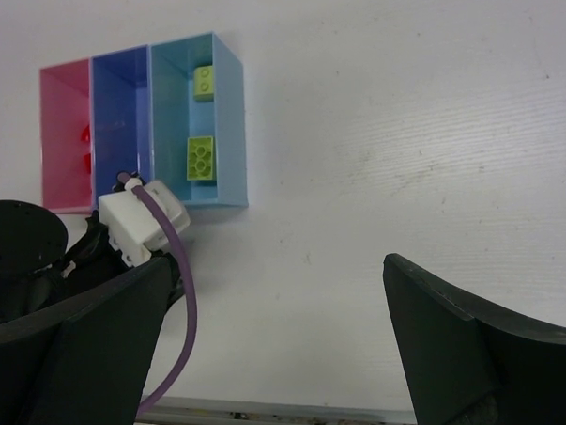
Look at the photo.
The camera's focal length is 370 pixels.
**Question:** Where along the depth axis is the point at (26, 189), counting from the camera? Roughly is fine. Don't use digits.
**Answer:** Fifty-one centimetres.

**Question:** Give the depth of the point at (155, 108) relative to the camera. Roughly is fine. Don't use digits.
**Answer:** Thirty-seven centimetres.

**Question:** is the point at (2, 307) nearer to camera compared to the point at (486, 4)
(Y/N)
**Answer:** Y.

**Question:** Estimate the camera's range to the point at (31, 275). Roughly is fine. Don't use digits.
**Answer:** Twenty-three centimetres.

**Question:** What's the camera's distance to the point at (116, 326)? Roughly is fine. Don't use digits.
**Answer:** Ten centimetres.

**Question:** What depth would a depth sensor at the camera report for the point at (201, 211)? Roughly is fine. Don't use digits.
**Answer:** Forty-three centimetres.

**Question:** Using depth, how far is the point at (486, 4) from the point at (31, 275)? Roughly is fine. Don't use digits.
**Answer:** Forty-four centimetres.

